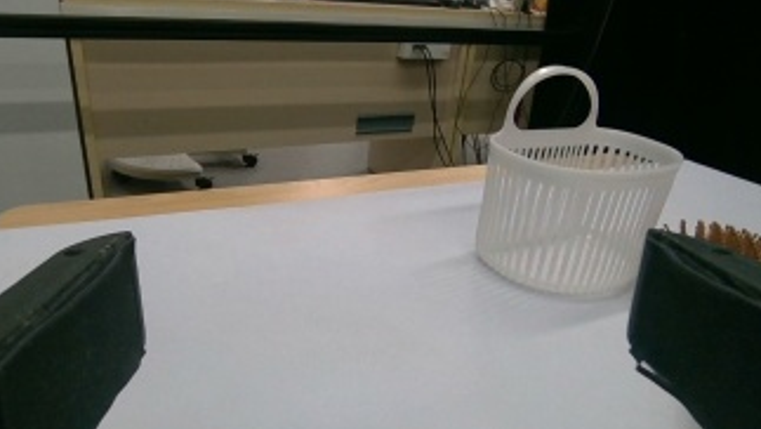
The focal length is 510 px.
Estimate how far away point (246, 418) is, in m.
0.240
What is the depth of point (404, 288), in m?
0.351
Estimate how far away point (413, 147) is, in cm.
190.3
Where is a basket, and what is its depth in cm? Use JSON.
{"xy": [580, 177], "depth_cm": 31.3}
